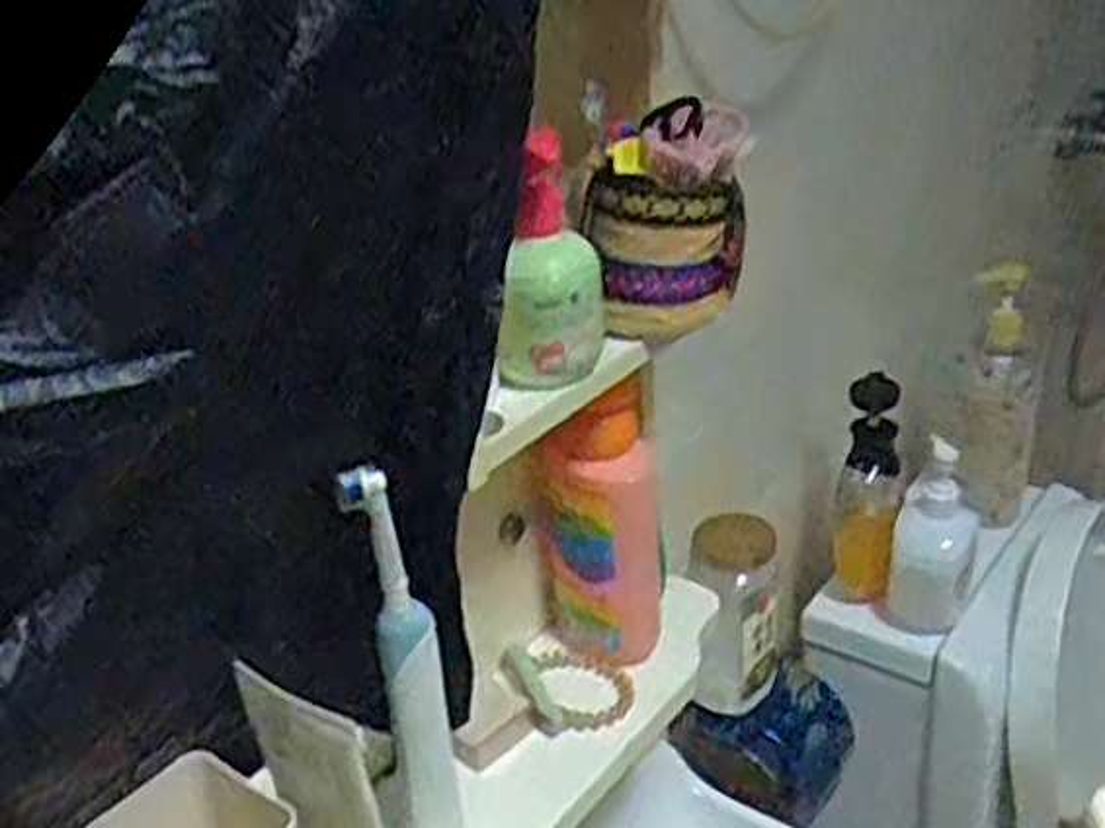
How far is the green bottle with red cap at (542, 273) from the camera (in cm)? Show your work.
Opposite edges: (550, 127), (524, 390)
True size: about 13.0 cm
Apparent size = sqrt((550 - 524)^2 + (390 - 127)^2) = 264 px
Focal length: about 1180 px
Distance = focal length * true size / apparent size = 1180 * 13.0 / 264 = 58.1 cm
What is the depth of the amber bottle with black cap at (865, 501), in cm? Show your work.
Opposite edges: (883, 372), (852, 602)
True size: about 21.3 cm
Apparent size = sqrt((883 - 852)^2 + (602 - 372)^2) = 232 px
Distance = focal length * true size / apparent size = 1180 * 21.3 / 232 = 108.3 cm
